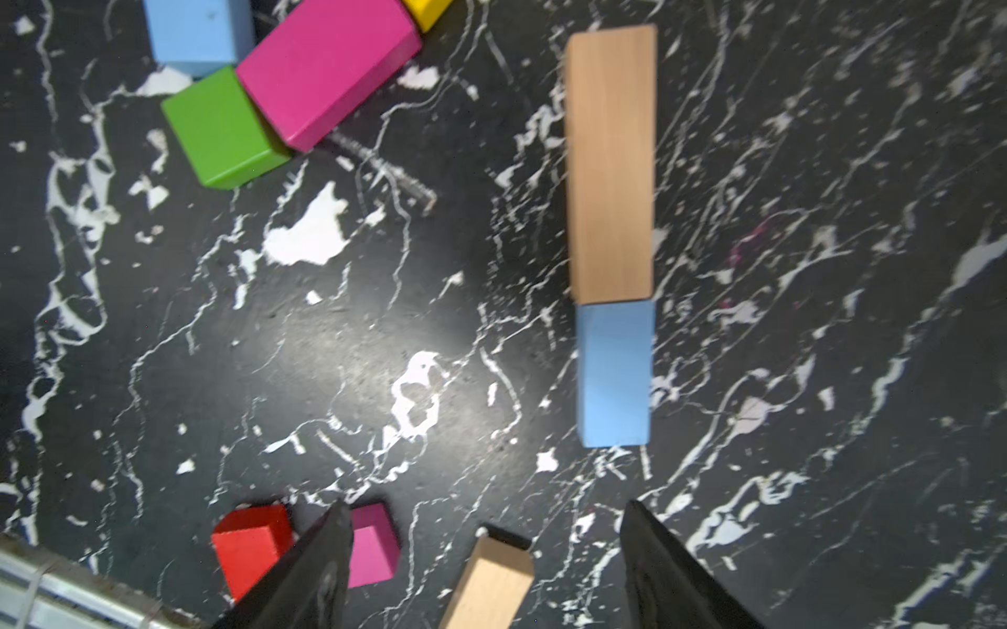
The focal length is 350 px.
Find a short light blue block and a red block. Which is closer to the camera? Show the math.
Short light blue block: pixel (613, 326), depth ≈ 14.5 cm
Red block: pixel (253, 535), depth ≈ 17.0 cm
Compare the depths: 14.5 < 17.0
Closer to the camera: short light blue block
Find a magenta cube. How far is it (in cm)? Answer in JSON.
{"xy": [341, 44], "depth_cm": 12.2}
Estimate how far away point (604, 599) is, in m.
0.194
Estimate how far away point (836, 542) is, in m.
0.185
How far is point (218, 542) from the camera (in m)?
0.170
